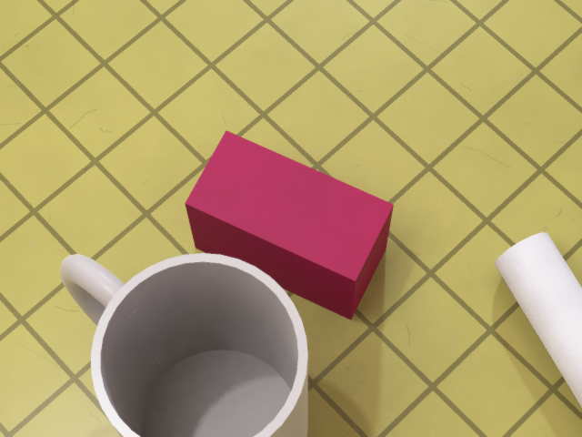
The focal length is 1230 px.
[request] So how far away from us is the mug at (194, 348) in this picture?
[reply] 49 cm.
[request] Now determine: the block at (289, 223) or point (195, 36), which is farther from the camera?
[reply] Point (195, 36).
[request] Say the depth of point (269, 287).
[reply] 40 cm.
